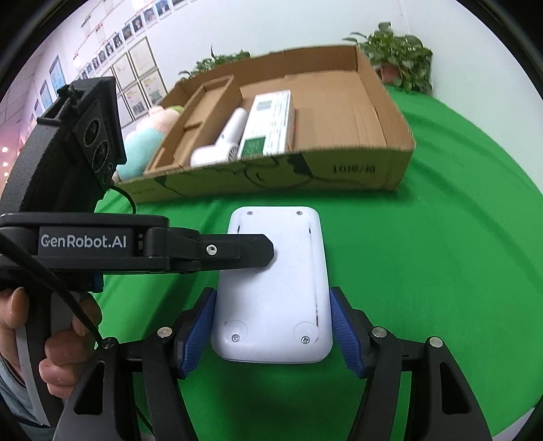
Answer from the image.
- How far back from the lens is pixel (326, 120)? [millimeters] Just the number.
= 277
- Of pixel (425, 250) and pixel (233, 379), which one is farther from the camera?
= pixel (425, 250)
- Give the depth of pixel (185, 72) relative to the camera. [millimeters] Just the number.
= 814
